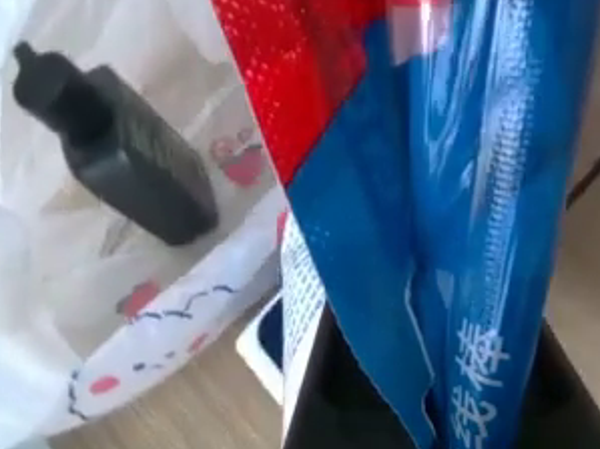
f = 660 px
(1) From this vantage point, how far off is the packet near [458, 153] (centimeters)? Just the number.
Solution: 6.3
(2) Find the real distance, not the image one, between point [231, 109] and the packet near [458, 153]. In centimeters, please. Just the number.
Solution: 38.7
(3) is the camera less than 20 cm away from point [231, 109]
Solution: no
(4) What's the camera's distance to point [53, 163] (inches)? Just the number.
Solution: 17.1
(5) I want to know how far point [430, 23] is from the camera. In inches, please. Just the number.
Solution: 2.4
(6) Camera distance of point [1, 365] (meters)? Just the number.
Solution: 0.361
